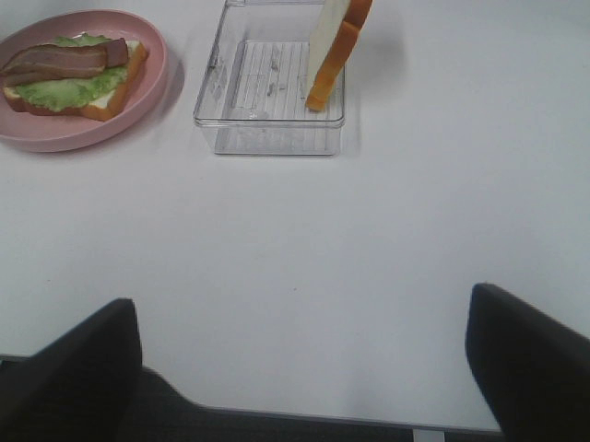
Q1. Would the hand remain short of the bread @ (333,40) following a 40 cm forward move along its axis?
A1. no

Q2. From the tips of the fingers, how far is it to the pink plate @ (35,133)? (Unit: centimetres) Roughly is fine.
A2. 43 cm

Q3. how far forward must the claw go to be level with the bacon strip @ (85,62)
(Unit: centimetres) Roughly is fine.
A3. 38 cm

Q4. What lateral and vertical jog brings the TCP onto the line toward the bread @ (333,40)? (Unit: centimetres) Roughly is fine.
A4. right: 4 cm, up: 6 cm

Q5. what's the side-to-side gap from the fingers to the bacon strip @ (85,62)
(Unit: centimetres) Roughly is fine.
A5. left: 20 cm

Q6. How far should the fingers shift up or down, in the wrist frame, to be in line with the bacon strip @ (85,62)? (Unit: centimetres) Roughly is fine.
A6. up: 4 cm

